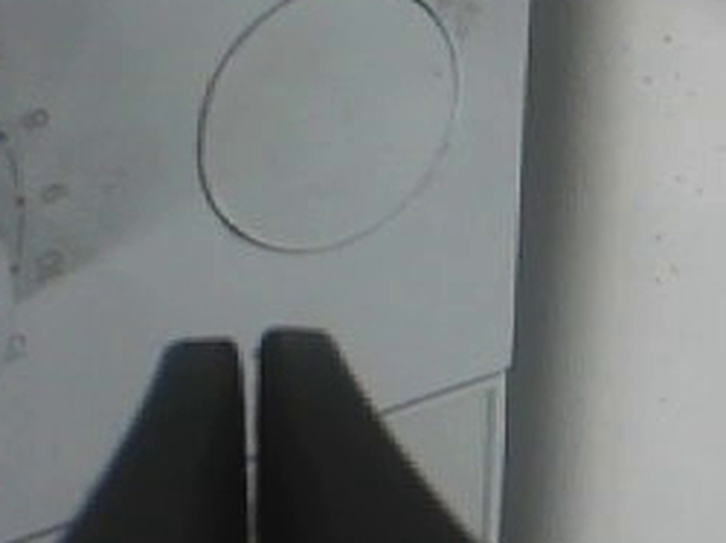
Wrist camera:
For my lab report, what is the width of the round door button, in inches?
1.4
